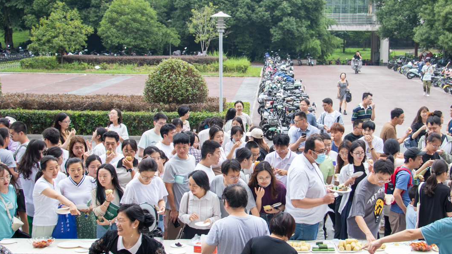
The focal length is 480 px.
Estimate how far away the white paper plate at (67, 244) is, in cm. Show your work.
Edge pixels: (57, 245), (79, 244)
Physical span ≈ 22.3 cm
Apparent span = √((79 - 57)² + (245 - 244)²) = 22 px
Distance = focal length · physical span / apparent span = 480 · 22.3 / 22 = 486.5 cm
